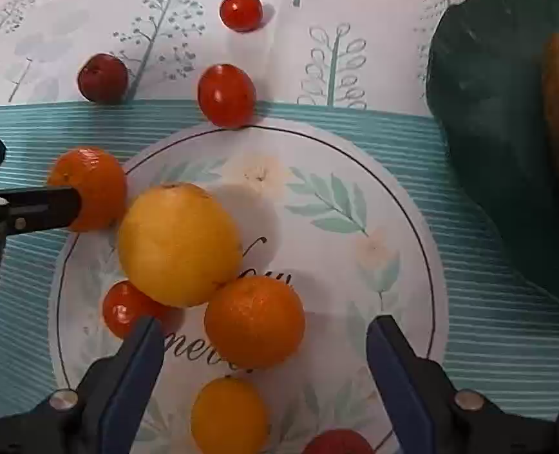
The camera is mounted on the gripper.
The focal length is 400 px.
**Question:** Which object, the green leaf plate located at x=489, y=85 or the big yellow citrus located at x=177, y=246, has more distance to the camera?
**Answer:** The green leaf plate.

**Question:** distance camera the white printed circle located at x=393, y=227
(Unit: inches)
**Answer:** About 7.1 in.

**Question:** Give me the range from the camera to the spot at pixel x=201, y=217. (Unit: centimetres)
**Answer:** About 14.9 cm.

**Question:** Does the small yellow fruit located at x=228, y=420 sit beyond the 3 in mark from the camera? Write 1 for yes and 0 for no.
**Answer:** 1

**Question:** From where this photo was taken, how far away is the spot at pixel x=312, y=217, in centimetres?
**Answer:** About 18.8 cm.

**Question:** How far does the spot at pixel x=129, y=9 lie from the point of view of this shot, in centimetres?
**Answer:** About 26.8 cm.

